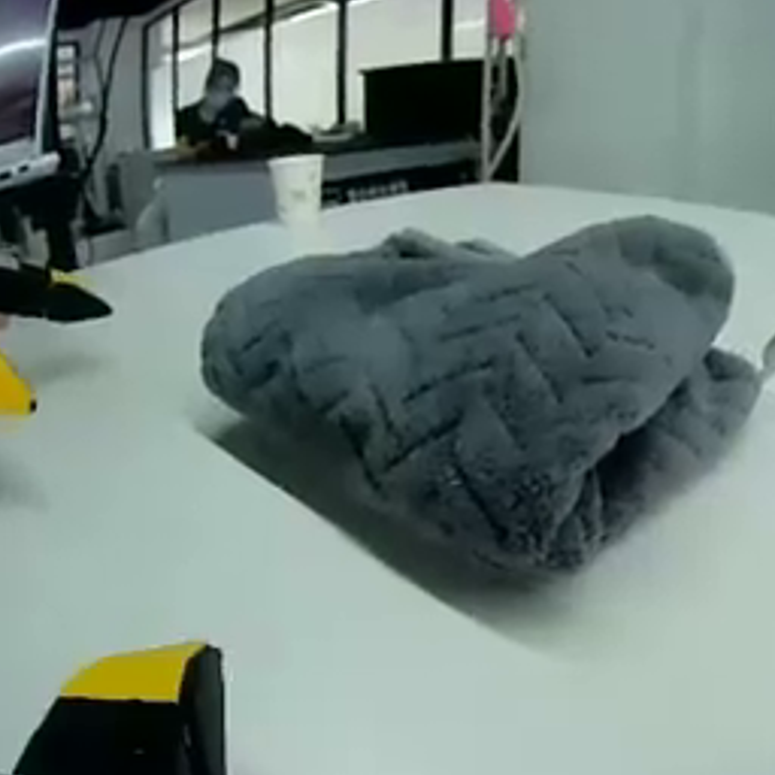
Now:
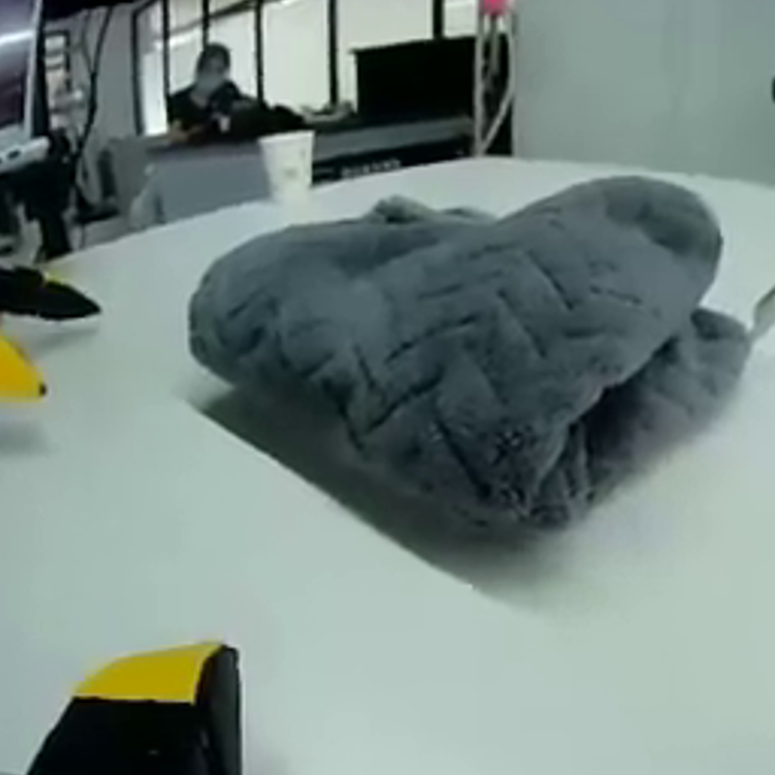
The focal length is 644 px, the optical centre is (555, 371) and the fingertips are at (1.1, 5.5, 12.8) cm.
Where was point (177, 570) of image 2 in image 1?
[180, 593]
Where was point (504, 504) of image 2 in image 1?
[521, 548]
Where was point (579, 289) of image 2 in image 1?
[597, 335]
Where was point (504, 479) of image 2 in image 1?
[521, 524]
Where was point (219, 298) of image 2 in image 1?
[233, 328]
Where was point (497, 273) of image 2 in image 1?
[516, 317]
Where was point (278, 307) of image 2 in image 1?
[293, 341]
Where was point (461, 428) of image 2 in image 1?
[480, 473]
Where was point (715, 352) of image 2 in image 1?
[726, 393]
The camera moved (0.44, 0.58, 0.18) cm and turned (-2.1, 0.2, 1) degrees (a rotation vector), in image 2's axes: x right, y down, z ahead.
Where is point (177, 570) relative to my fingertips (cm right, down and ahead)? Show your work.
Same point in image 1: (180, 593)
Lens distortion: too large to triangulate
Depth by eye: about 16.6 cm
Right of the camera: about -11.6 cm
Down from the camera: about 6.1 cm
From the fingertips = (right, down, depth) - fingertips = (-11.6, 6.1, 16.6) - (1.1, 5.5, 12.8) = (-12.7, 0.6, 3.8) cm
Between the fingers? no
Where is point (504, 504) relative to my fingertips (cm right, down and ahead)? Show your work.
Same point in image 1: (521, 548)
Lens distortion: too large to triangulate
Depth by eye: about 15.7 cm
Right of the camera = (x - centre x) * depth / focal length = (504 - 555) * 15.7 / 644 = -1.2 cm
Down from the camera = (y - centre y) * depth / focal length = (504 - 371) * 15.7 / 644 = 3.2 cm
From the fingertips = (right, down, depth) - fingertips = (-1.2, 3.2, 15.7) - (1.1, 5.5, 12.8) = (-2.3, -2.3, 2.9) cm
Between the fingers? no
